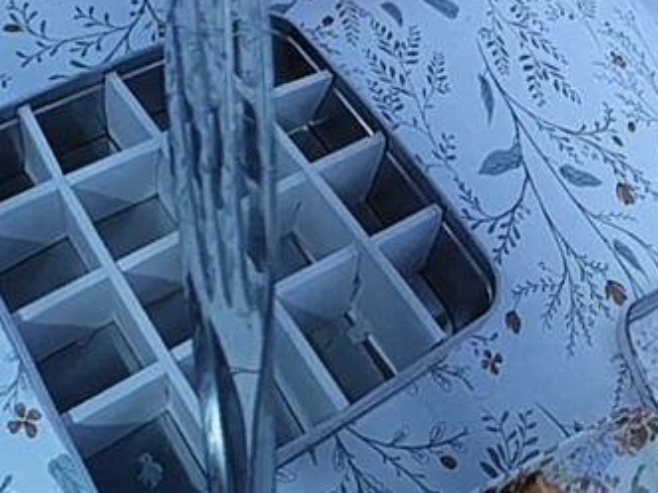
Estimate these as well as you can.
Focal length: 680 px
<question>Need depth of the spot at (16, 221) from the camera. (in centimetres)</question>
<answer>Roughly 24.7 centimetres from the viewpoint.</answer>
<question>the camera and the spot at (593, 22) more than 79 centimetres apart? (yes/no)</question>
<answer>No.</answer>
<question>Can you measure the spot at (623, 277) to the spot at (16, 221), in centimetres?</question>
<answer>It comes to 31.6 centimetres.</answer>
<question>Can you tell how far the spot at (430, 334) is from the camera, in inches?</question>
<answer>Its depth is about 10.0 inches.</answer>
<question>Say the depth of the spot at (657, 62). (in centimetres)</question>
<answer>About 47.9 centimetres from the camera.</answer>
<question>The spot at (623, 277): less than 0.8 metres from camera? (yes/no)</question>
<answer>Yes.</answer>
